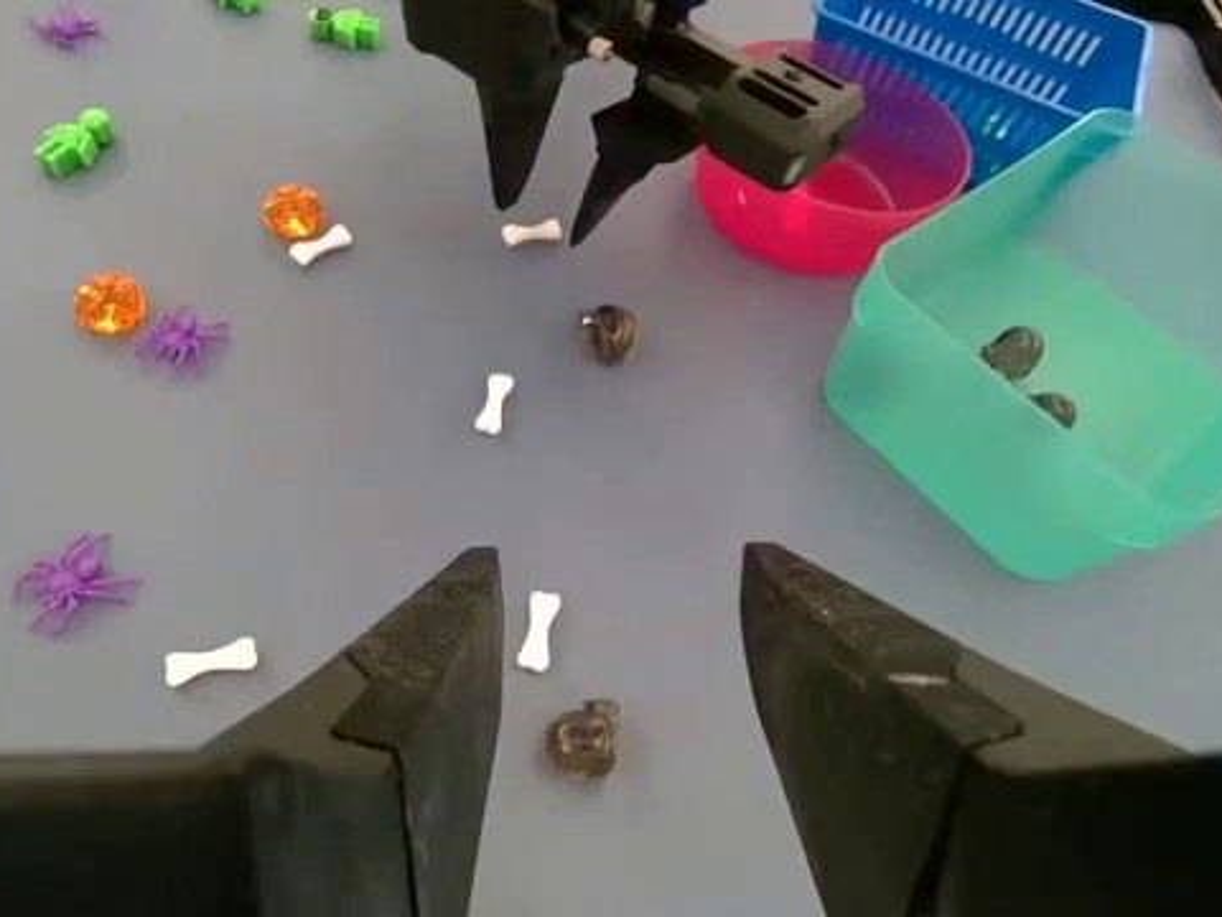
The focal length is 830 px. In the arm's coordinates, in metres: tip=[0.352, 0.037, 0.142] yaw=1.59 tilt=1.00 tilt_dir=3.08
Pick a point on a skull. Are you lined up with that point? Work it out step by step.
Skull: pixel (584, 739)
Going straight down, the gripper lands at: (516, 834)
Error right in the picture ≈ 0.017 m
Error up in the picture ≈ 0.023 m
Picture right, in the arm's axes = (cos(yaw), sin(yaw)) = (cos(1.59), sin(1.59)) = (-0.019, 1.000)
Picture up, in the arm's axes = (-sin(yaw), cos(yaw)) = (-1.000, -0.019)
Move = error right × picture right + error up × picture up = 0.017 × (-0.019, 1.000) + 0.023 × (-1.000, -0.019) = (-0.023, 0.017) m
Goal = tip + move = (0.352, 0.037) + (-0.023, 0.017) = (0.329, 0.054) m
Distance to move = √((-0.023)² + 0.017²) = 0.029 m
Lined up (within 0.02 m)? 0.029 ≥ 0.02, so no
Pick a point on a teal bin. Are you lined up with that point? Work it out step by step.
Teal bin: pixel (1154, 436)
Going straight down, the gripper lands at: (516, 834)
Error right in the picture ≈ 0.259 m
Error up in the picture ≈ 0.155 m
Picture right, in the arm's axes = (cos(yaw), sin(yaw)) = (cos(1.59), sin(1.59)) = (-0.019, 1.000)
Picture up, in the arm's axes = (-sin(yaw), cos(yaw)) = (-1.000, -0.019)
Move = error right × picture right + error up × picture up = 0.259 × (-0.019, 1.000) + 0.155 × (-1.000, -0.019) = (-0.160, 0.256) m
Goal = tip + move = (0.352, 0.037) + (-0.160, 0.256) = (0.192, 0.293) m
Distance to move = √((-0.160)² + 0.256²) = 0.302 m
Lined up (within 0.02 m)? 0.302 ≥ 0.02, so no
